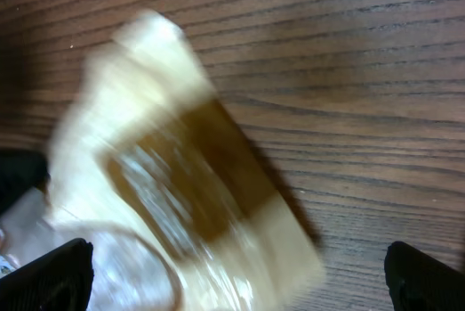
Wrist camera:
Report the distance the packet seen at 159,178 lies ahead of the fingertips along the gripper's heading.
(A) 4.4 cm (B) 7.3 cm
B
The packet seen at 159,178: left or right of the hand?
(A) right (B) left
B
